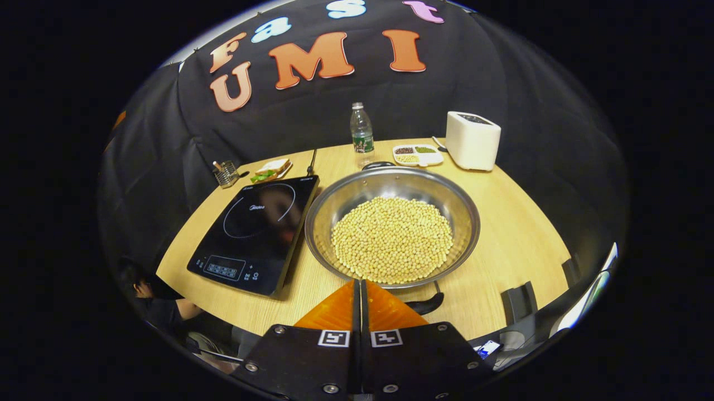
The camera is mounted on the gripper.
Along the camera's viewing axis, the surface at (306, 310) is 0.197 meters out.
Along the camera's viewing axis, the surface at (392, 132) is 0.767 meters out.
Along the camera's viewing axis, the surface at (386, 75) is 0.555 meters out.
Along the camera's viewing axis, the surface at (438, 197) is 0.292 meters out.
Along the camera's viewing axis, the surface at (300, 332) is 0.062 meters out.
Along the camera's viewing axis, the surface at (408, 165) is 0.483 meters out.
